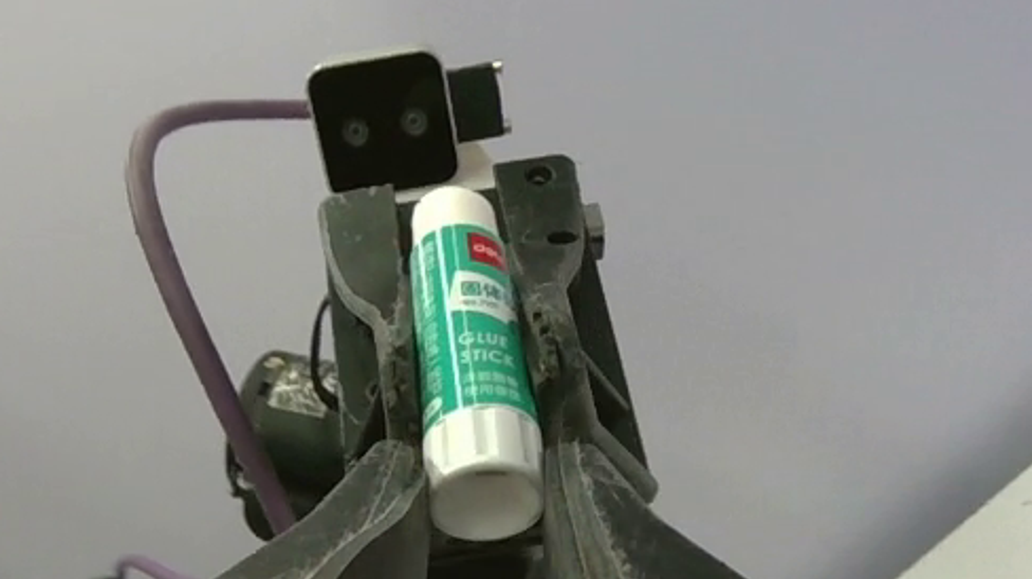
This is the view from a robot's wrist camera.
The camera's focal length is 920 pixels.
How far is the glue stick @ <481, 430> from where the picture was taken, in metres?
Approximately 0.143 metres

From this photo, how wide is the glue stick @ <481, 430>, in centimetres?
Approximately 1.7 centimetres

